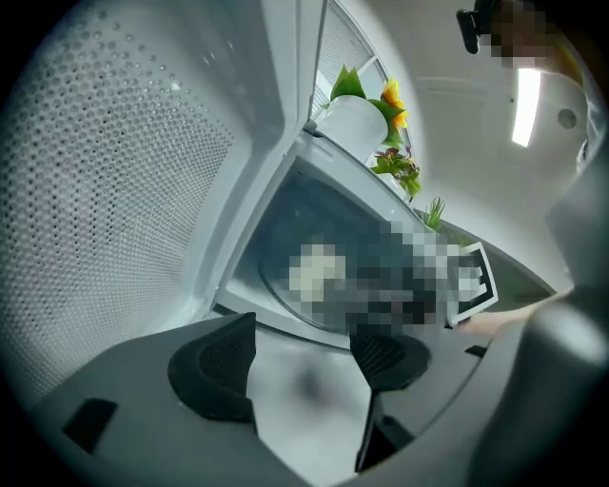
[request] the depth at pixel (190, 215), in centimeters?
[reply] Close to 6.3 centimeters.
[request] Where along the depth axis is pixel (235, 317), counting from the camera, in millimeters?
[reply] It's 73 millimeters away.
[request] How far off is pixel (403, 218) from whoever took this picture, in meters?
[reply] Close to 0.165 meters.
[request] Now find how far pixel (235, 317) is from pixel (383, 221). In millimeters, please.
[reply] The distance is about 185 millimeters.
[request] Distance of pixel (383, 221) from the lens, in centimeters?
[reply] Close to 17.1 centimeters.
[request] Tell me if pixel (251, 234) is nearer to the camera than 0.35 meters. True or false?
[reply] True
